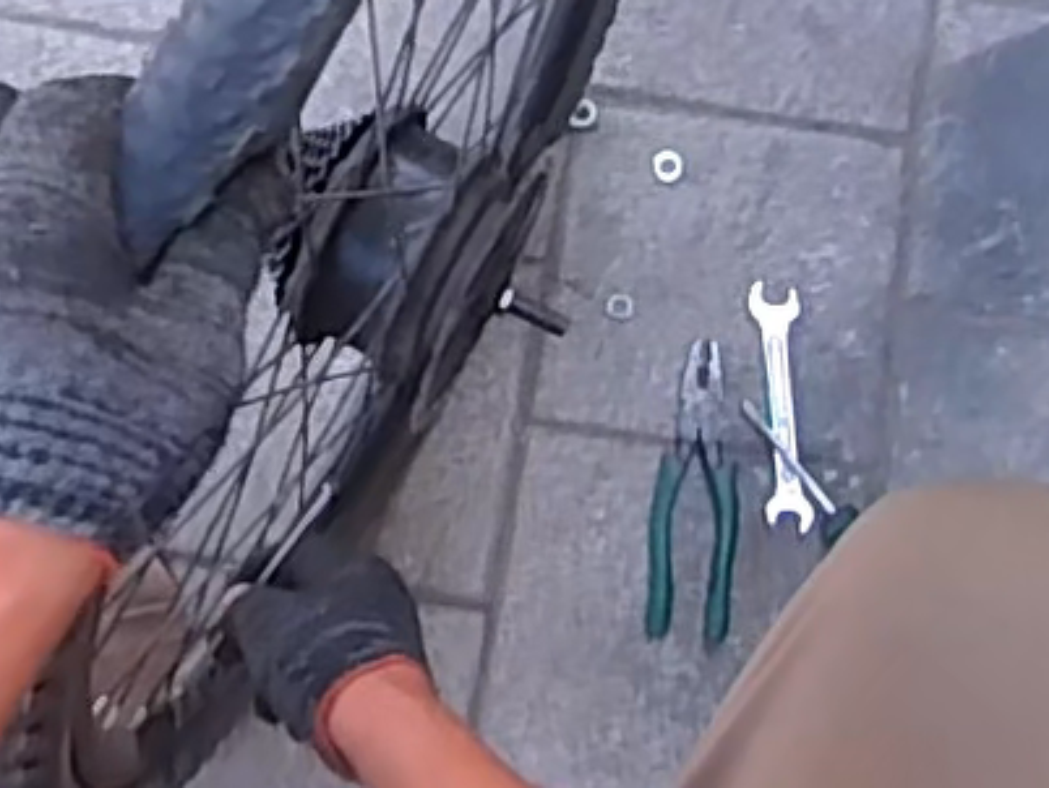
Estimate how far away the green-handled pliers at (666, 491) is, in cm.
100.9
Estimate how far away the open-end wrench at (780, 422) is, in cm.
103.4
